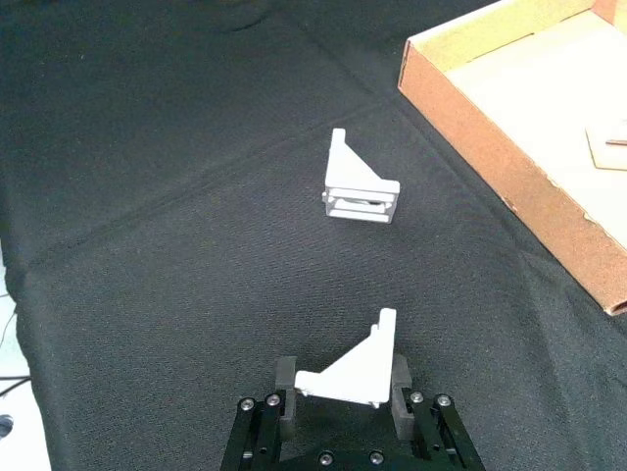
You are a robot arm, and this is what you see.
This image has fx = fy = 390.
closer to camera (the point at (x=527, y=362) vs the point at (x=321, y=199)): point at (x=527, y=362)
